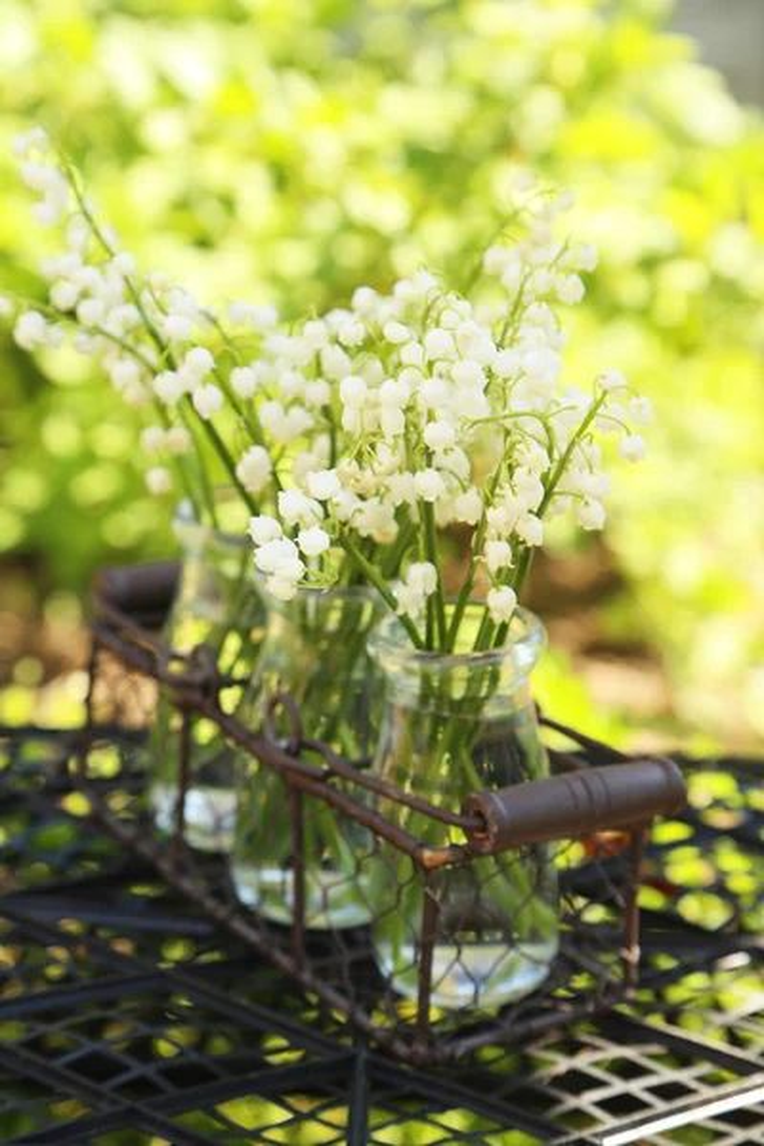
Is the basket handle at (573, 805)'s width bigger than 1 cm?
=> Yes
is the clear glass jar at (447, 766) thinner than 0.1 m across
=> Yes
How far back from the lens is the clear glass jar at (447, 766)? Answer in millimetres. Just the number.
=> 801
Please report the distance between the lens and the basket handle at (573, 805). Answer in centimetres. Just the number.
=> 77.9
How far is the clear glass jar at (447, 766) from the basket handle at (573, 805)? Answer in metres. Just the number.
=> 0.047
